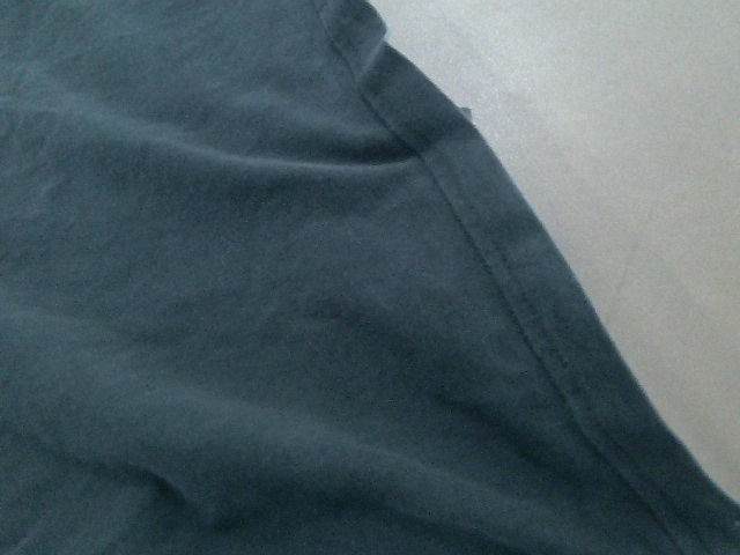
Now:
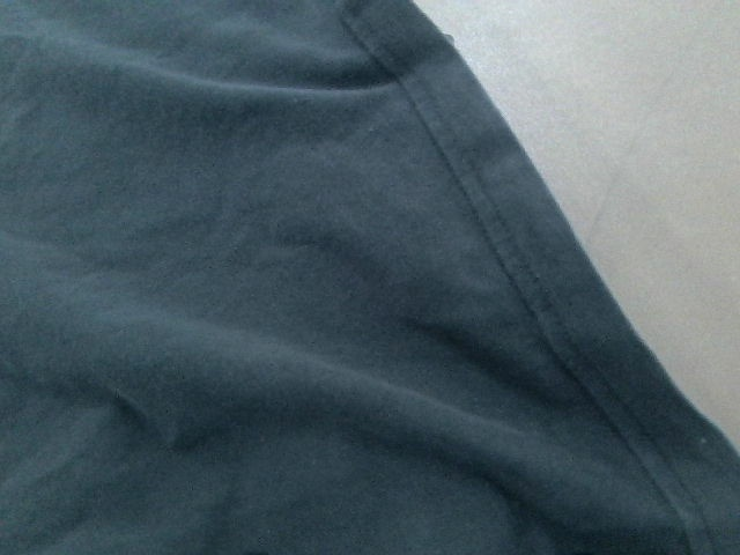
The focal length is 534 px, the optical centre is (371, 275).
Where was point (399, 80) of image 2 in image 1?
[420, 156]
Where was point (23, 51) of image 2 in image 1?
[52, 125]
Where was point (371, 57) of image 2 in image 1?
[392, 133]
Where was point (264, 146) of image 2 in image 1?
[290, 220]
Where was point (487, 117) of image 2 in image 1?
[508, 194]
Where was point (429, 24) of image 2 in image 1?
[448, 102]
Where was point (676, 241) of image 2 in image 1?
[699, 310]
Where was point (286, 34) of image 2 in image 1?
[307, 108]
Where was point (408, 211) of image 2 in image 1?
[434, 286]
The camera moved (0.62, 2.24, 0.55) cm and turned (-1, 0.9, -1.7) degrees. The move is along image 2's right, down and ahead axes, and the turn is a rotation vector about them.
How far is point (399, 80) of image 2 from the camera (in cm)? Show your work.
Match in image 1: (420, 156)
Lens distortion: small
Without the rotation = (420, 156) rotated by (1, -0.9, 1.7) degrees = (415, 148)
Parallax in y = 148 − 80 = 68 px
Pixels from centre = 148 − 275 = -127 px
Depth = (focal length × move down − pixels from centre × move ahead) ÷ parallax = (534 × 2.24 − (-127) × 0.55) ÷ 68 = (1196.16 − (-69.85)) ÷ 68 = 1266.01 ÷ 68 = 18.6 cm
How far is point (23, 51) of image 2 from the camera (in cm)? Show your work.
Match in image 1: (52, 125)
Lens distortion: small
Without the rotation = (52, 125) rotated by (1, -0.9, 1.7) degrees = (44, 104)
Parallax in y = 104 − 51 = 53 px
Pixels from centre = 104 − 275 = -171 px
Depth = (focal length × move down − pixels from centre × move ahead) ÷ parallax = (534 × 2.24 − (-171) × 0.55) ÷ 53 = (1196.16 − (-94.05)) ÷ 53 = 1290.21 ÷ 53 = 24.3 cm
